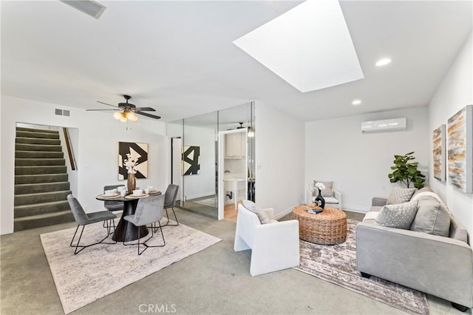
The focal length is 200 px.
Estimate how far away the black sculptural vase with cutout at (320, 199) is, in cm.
352.9
